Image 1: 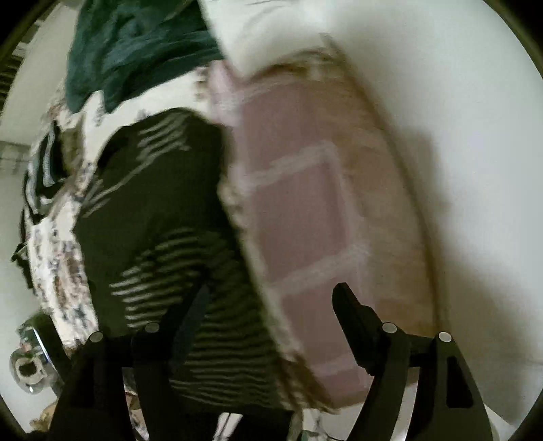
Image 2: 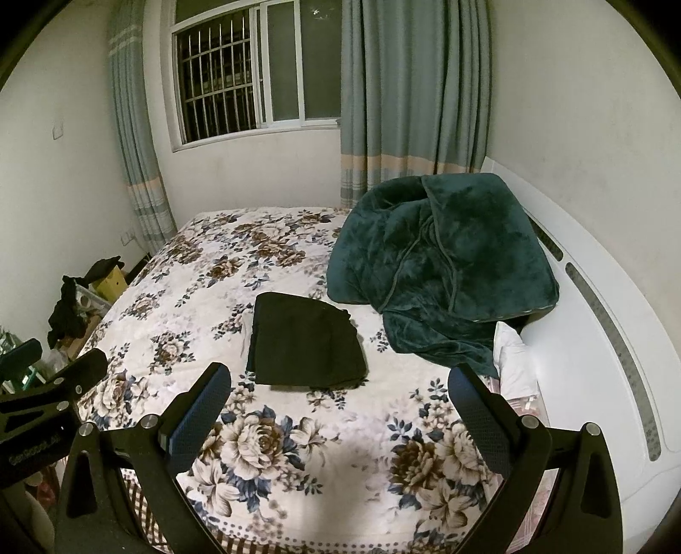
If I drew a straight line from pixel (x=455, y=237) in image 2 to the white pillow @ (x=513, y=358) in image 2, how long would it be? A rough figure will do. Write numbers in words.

Fifty-one centimetres

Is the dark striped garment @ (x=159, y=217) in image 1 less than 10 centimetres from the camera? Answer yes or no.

No

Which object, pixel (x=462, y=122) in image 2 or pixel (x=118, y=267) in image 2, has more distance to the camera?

Pixel (x=118, y=267) in image 2

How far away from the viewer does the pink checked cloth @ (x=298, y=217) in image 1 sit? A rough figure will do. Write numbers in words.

Twenty-seven centimetres

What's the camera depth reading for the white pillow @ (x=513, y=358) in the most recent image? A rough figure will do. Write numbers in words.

Seventy-three centimetres

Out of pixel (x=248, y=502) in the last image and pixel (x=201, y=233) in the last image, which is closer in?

Pixel (x=248, y=502) in the last image

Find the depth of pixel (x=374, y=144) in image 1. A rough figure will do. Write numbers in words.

Twenty-seven centimetres

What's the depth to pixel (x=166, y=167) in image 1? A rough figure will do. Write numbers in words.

Thirty centimetres

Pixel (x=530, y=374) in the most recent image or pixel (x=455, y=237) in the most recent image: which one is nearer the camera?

Pixel (x=530, y=374) in the most recent image

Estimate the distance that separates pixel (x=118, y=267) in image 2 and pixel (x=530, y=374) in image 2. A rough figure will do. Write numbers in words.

Two hundred sixty-nine centimetres

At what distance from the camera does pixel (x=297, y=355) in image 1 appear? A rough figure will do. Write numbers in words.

Twenty-six centimetres

